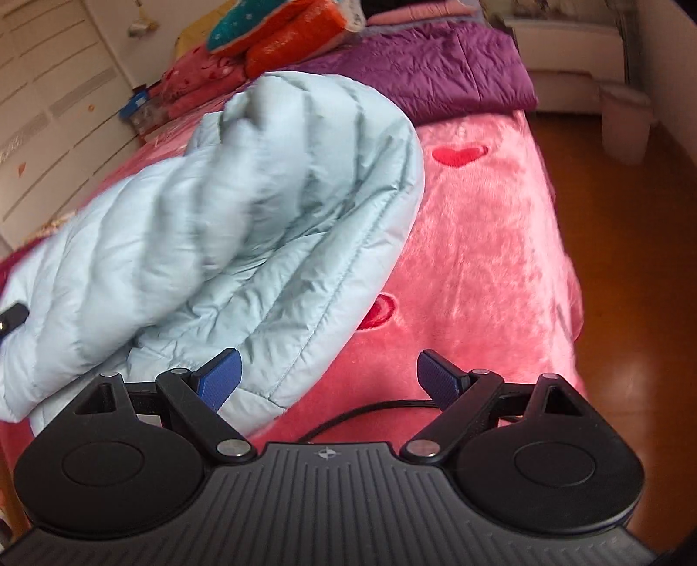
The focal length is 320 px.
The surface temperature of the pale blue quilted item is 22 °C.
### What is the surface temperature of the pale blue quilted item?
The surface temperature of the pale blue quilted item is 22 °C.

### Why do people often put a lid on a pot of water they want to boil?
A lid keeps the heat in, so the water boils sooner.

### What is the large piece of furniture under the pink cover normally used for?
It is normally used for sleeping on.

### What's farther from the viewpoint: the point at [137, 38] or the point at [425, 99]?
The farther one is the point at [137, 38].

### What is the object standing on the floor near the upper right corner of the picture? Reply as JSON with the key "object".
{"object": "bin"}

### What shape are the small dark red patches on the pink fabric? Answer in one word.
Hearts

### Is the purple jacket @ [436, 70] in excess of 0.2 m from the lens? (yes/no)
yes

